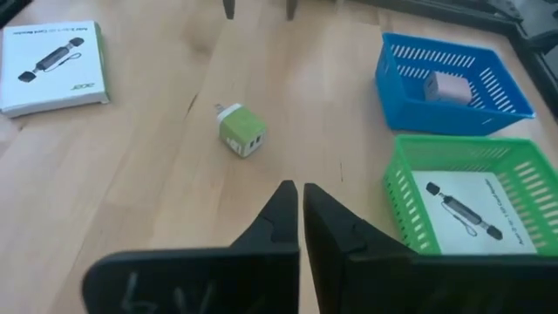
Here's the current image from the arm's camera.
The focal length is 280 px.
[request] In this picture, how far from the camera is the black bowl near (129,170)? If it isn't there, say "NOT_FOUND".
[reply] NOT_FOUND
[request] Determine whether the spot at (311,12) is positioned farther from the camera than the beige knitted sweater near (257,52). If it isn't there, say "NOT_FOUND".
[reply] NOT_FOUND
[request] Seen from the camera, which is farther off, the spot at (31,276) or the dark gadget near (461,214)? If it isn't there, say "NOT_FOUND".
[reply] That would be the dark gadget near (461,214).
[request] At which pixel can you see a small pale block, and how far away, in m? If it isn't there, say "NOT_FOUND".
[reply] (447,89), 0.341 m
